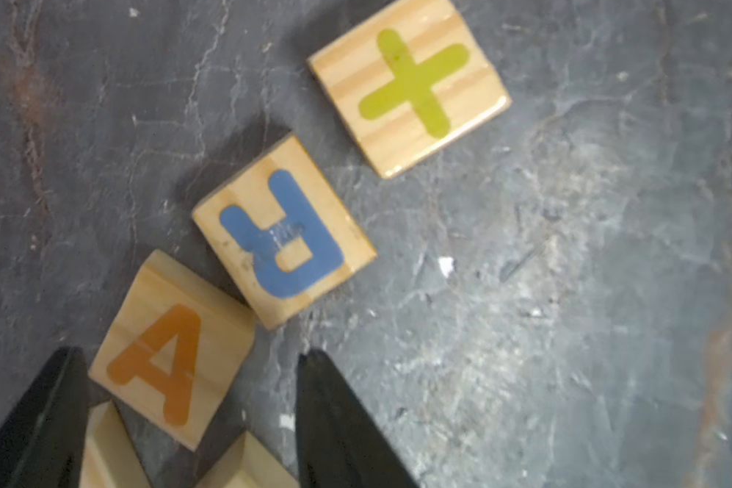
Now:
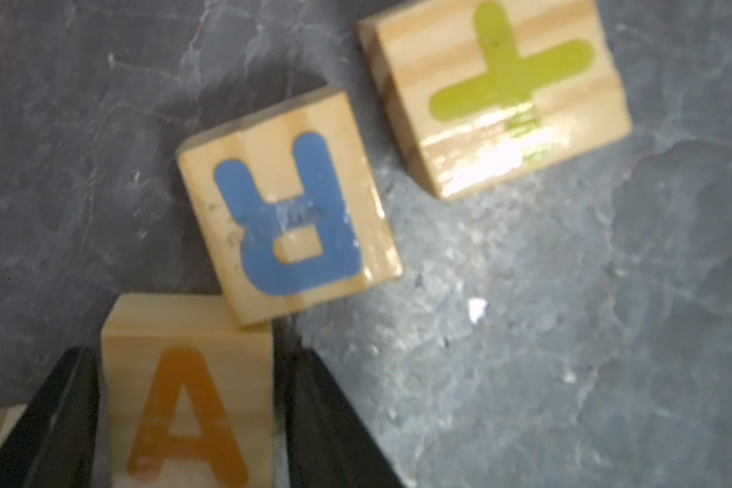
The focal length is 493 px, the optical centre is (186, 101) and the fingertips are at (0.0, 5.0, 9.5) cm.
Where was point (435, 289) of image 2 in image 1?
[409, 254]
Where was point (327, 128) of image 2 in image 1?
[289, 164]
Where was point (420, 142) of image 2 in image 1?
[358, 138]
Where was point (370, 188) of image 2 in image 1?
[332, 198]
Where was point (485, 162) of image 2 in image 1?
[408, 144]
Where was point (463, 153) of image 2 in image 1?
[391, 140]
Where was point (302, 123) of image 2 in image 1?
[271, 166]
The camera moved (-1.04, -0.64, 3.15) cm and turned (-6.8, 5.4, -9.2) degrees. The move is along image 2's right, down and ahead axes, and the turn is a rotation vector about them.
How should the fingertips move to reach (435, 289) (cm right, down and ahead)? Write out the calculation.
Same point in image 1: (409, 254)
Lens distortion: small
Corrected for the turn = (409, 254) rotated by (6.8, -5.4, 9.2) degrees = (329, 216)
Disparity in x = 329 - 435 = -106 px
Pixels from centre = 329 - 186 = 143 px
Depth = (focal length × move right - pixels from centre × move ahead) / disparity = (493 × (-1.04) - 143 × 3.15) / (-106) = (-512.72 - 450.45) / (-106) = -963.17 / (-106) = 9.1 cm
Right of the camera ≈ 4.6 cm
Down from the camera ≈ 3.2 cm
Offset = (right, down, depth) - fingertips = (4.6, 3.2, 9.1) - (0.0, 5.0, 9.5) = (4.6, -1.8, -0.4) cm
Would the fingertips close on that exact spot? maybe
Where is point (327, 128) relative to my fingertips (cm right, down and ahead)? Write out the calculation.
Same point in image 1: (289, 164)
Lens distortion: small
Corrected for the turn = (289, 164) rotated by (6.8, -5.4, 9.2) degrees = (234, 116)
Disparity in x = 234 - 327 = -93 px
Pixels from centre = 234 - 186 = 48 px
Depth = (focal length × move right - pixels from centre × move ahead) / disparity = (493 × (-1.04) - 48 × 3.15) / (-93) = (-512.72 - 151.2) / (-93) = -663.92 / (-93) = 7.1 cm
Right of the camera = (x - centre x) × depth / focal length = (327 - 186) × 7.1 / 493 = 2.0 cm
Down from the camera = (y - centre y) × depth / focal length = (128 - 101) × 7.1 / 493 = 0.4 cm
Offset = (right, down, depth) - fingertips = (2.0, 0.4, 7.1) - (0.0, 5.0, 9.5) = (2.0, -4.6, -2.4) cm
Would the fingertips close on that exact spot? no
